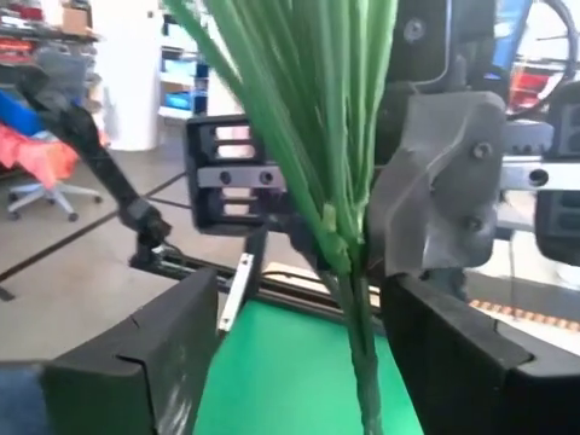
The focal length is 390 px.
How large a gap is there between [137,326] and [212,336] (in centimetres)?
3.1

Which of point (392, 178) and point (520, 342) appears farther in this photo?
point (392, 178)

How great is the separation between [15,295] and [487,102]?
7.763 feet

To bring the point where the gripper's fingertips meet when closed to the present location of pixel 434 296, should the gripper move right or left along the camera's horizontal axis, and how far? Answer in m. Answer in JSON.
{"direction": "right", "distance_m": 0.028}

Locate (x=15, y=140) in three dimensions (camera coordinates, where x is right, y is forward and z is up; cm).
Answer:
(-187.4, 252.9, 52.4)

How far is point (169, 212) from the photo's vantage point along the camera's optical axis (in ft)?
10.45

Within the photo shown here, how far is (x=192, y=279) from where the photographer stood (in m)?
0.09

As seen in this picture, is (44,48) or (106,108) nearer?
(44,48)

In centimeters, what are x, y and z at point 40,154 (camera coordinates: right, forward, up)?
(-165.8, 248.0, 42.2)

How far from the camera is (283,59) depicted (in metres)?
0.10

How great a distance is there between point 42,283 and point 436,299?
7.988 ft

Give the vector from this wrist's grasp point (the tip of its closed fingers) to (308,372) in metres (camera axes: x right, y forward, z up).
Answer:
(0.028, 0.551, -0.243)

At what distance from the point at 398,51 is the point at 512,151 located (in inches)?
2.40

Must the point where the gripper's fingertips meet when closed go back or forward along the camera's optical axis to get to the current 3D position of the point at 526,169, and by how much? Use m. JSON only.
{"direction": "forward", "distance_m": 0.048}

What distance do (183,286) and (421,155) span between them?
0.09m

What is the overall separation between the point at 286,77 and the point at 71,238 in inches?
112.31

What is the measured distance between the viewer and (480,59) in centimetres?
16.5

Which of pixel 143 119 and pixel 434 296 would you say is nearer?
pixel 434 296

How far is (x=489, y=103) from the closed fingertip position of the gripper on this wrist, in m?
0.09

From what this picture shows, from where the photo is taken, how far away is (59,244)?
244.2 cm

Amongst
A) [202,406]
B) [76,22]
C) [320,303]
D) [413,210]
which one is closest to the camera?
[413,210]

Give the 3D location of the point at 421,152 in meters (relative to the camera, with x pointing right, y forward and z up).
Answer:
(0.042, 0.130, 0.021)

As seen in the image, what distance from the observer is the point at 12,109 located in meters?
2.42

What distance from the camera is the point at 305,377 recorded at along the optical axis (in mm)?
650

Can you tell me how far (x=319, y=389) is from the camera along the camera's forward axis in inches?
24.82

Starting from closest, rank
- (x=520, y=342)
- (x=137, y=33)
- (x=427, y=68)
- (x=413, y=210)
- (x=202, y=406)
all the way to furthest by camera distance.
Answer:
(x=520, y=342)
(x=413, y=210)
(x=427, y=68)
(x=202, y=406)
(x=137, y=33)

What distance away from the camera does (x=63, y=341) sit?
1694 millimetres
